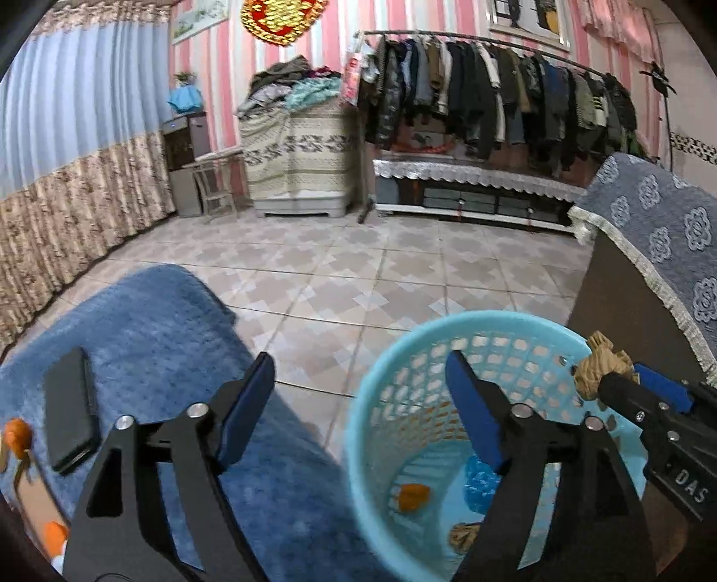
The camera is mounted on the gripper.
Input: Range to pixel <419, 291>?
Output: Looks like 1.150 meters.
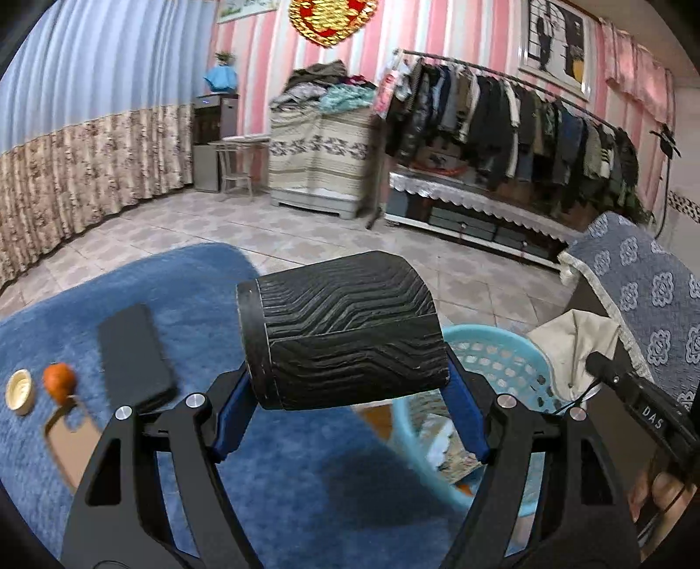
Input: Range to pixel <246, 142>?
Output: Looks like 2.015 meters.
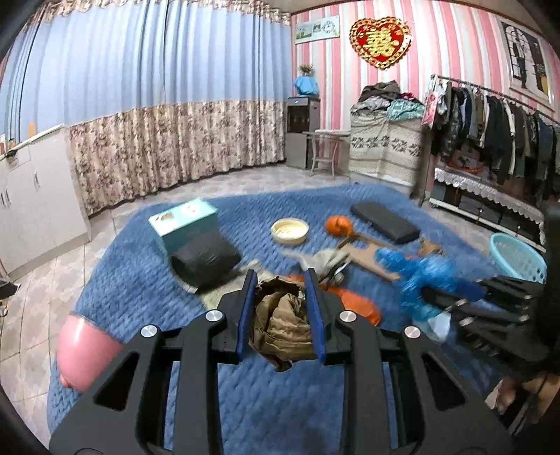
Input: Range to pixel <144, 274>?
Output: Looks like 0.270 meters.
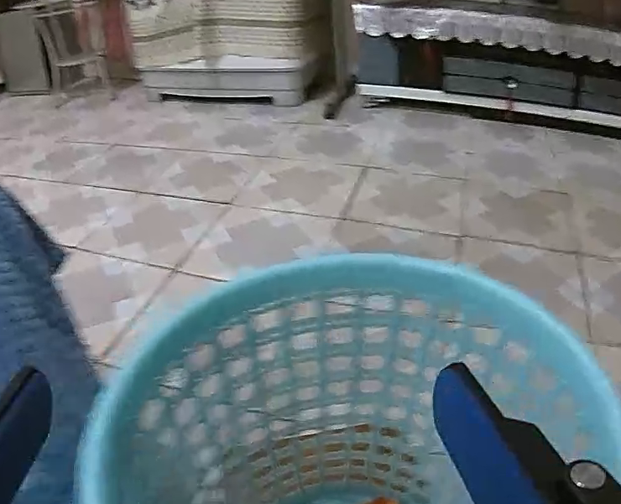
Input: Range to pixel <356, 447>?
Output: Looks like 0.387 meters.
